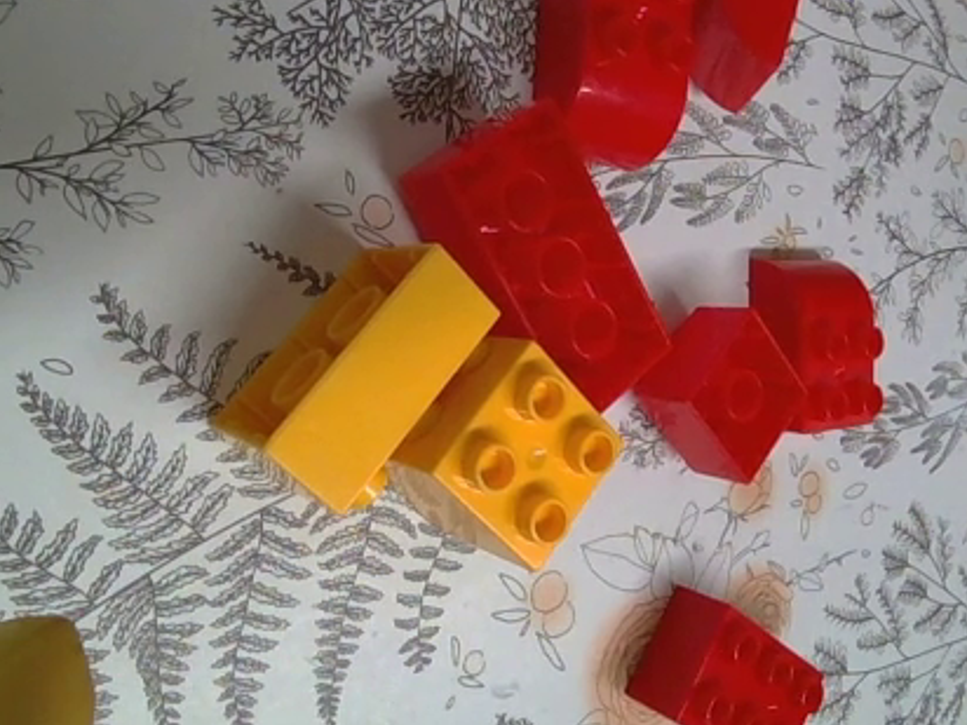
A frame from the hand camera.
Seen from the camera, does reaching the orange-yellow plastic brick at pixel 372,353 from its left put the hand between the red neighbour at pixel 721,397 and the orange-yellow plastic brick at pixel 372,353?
No.
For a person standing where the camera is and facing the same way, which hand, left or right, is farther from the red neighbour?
Left.
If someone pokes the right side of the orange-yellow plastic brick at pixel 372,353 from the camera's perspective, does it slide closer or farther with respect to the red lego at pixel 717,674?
Farther.
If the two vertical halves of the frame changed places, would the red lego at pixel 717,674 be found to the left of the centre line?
Yes.
